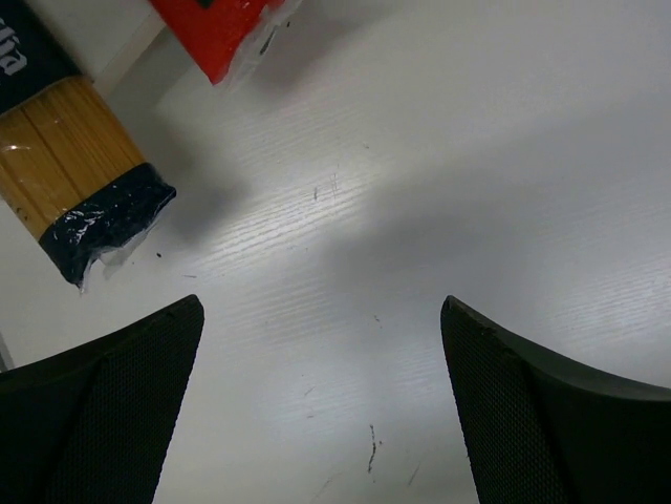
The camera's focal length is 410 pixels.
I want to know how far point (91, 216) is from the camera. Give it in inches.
From where the picture was taken, point (91, 216) is about 8.7 inches away.

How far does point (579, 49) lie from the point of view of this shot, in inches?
The camera is separated from point (579, 49) by 10.7 inches.

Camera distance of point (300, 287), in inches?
The camera sees point (300, 287) at a depth of 12.2 inches.

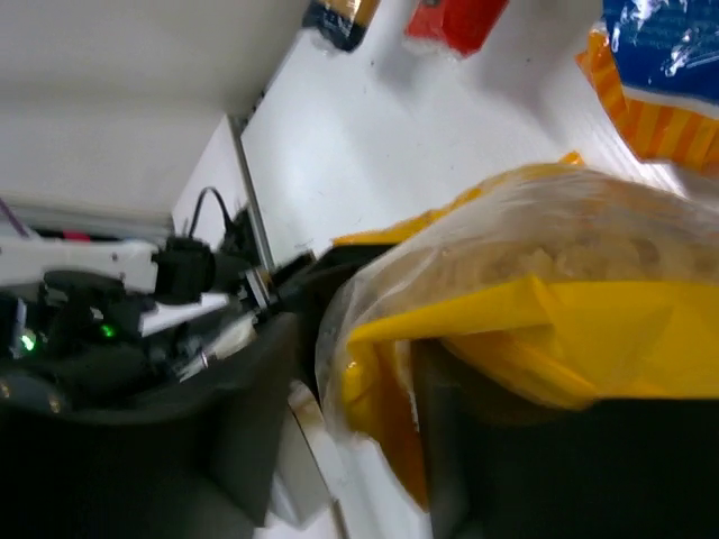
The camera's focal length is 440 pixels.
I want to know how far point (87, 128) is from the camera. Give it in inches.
From where the picture was taken, point (87, 128) is about 26.7 inches away.

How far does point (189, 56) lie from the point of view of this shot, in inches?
The camera is separated from point (189, 56) by 25.1 inches.

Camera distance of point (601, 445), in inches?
The camera sees point (601, 445) at a depth of 1.3 inches.

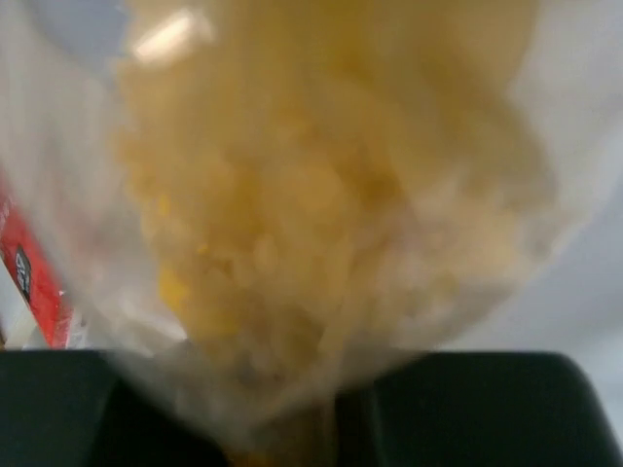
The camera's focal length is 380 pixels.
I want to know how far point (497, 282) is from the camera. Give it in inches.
From where the picture was taken, point (497, 282) is about 7.7 inches away.

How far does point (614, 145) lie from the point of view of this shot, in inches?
The camera is separated from point (614, 145) by 7.0 inches.

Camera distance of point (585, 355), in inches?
The camera sees point (585, 355) at a depth of 7.0 inches.

